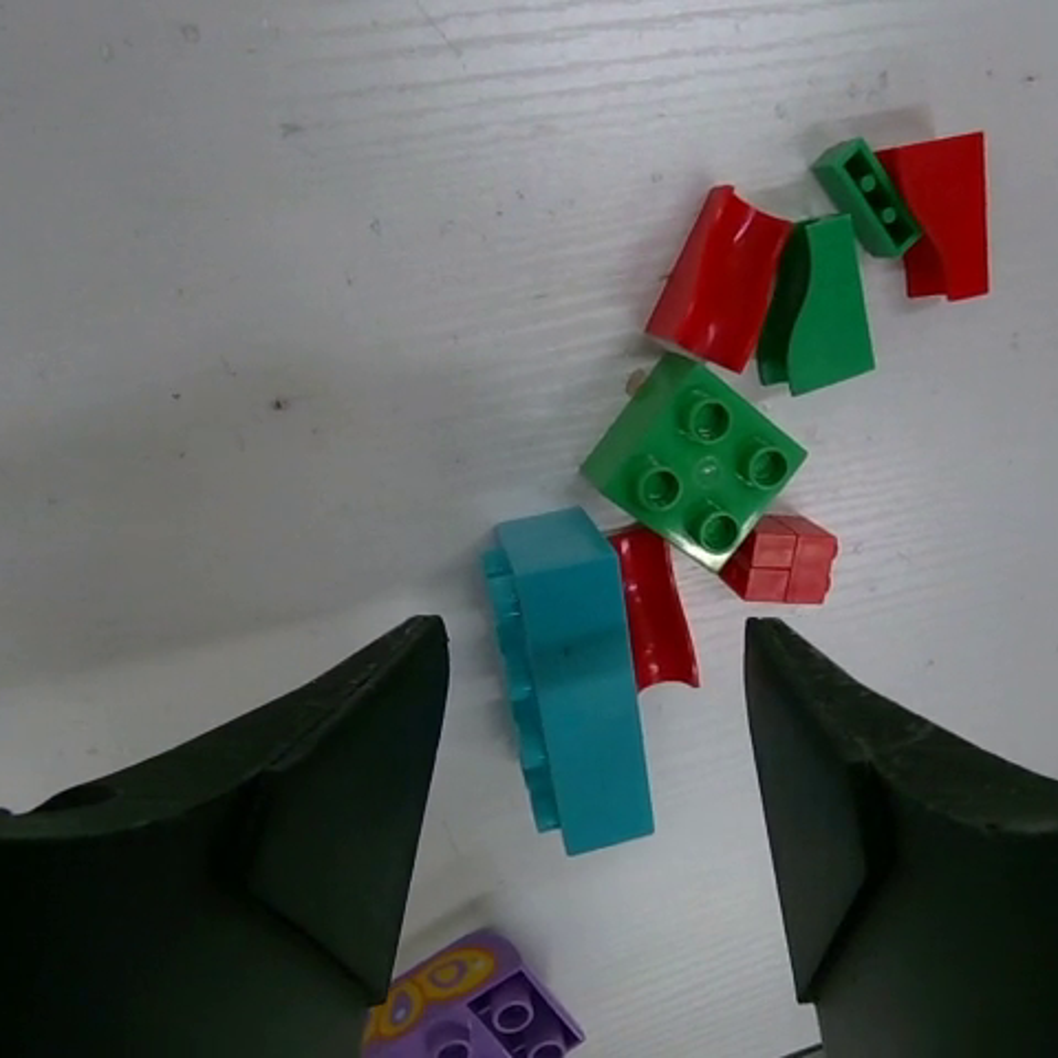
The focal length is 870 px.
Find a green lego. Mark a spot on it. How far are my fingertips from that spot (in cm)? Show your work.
Where the fingertips would meet: pixel (589, 635), depth ≈ 14.9 cm
Green lego: pixel (688, 461), depth ≈ 16.8 cm
Forward = object depth - fingertip depth = 16.8 - 14.9 = 1.9 cm
Right of the fingertips ≈ 1.9 cm
Down from the fingertips ≈ -3.2 cm
Total distance = sqrt(forward^2 + right^2 + down^2) = sqrt(1.9^2 + 1.9^2 + (-3.2)^2) = 4.2 cm
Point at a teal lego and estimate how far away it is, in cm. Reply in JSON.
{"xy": [552, 571], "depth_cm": 15.7}
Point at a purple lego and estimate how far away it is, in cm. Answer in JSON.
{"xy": [472, 1001], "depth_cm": 20.0}
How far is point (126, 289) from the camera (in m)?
0.150
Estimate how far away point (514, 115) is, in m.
0.158
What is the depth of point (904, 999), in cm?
7.1
